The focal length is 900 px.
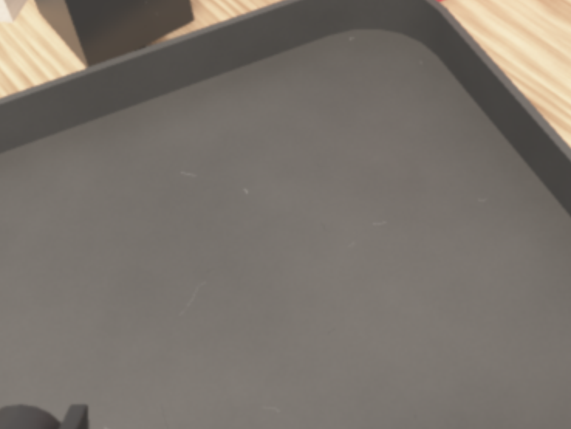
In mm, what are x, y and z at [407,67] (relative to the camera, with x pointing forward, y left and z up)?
(268, -36, 44)

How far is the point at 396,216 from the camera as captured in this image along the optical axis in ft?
0.77

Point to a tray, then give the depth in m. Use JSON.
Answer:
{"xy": [242, 299], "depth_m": 0.222}

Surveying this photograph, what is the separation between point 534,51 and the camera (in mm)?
271

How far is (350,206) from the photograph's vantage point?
237 mm

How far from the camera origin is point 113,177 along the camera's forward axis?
252mm

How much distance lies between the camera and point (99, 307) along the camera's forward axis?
225 millimetres

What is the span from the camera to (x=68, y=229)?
24.1cm

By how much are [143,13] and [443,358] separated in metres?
0.14

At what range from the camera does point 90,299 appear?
22.7cm

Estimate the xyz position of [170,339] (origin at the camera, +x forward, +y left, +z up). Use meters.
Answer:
(0.217, 0.027, -0.030)

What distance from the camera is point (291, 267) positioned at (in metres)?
0.23
